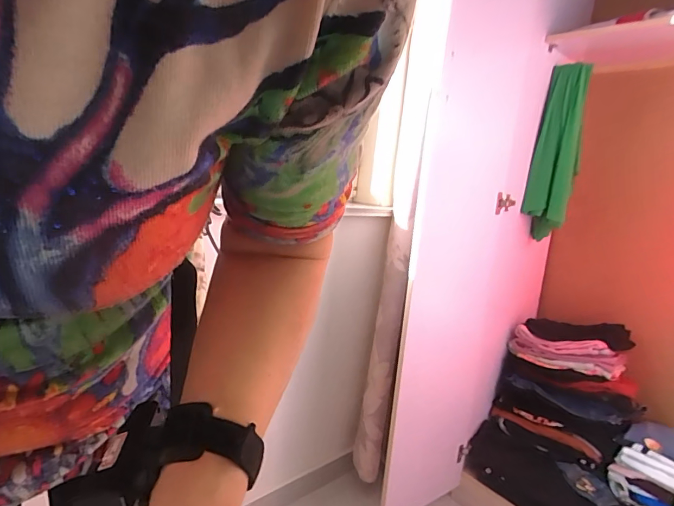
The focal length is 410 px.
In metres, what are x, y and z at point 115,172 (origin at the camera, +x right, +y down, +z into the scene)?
(-0.090, -0.033, 0.167)

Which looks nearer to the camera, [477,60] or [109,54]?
[109,54]

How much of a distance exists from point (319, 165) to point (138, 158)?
0.363ft

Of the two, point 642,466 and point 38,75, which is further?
point 642,466

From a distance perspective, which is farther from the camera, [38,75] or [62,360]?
[62,360]

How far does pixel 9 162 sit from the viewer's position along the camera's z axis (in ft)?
0.492

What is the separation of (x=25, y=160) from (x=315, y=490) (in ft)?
5.032

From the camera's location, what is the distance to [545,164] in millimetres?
1332

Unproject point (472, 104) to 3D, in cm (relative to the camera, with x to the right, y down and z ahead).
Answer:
(44.0, -48.3, 134.1)

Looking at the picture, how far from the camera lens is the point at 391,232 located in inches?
51.24

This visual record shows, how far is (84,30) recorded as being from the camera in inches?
5.46

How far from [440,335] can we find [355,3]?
1.335 metres

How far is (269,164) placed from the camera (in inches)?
9.57

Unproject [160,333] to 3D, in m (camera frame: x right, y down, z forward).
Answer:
(-0.174, 0.080, 0.409)

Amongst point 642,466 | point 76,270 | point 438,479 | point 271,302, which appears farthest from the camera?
point 438,479

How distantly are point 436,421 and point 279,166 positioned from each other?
1.392 meters

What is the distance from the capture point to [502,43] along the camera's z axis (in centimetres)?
130.7

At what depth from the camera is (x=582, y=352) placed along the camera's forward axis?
4.488ft

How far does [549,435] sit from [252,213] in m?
1.483

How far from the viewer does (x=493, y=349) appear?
1.453m

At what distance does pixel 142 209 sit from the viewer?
0.615ft

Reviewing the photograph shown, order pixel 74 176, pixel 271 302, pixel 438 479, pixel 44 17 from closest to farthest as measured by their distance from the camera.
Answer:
1. pixel 44 17
2. pixel 74 176
3. pixel 271 302
4. pixel 438 479

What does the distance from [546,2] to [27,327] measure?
1549mm
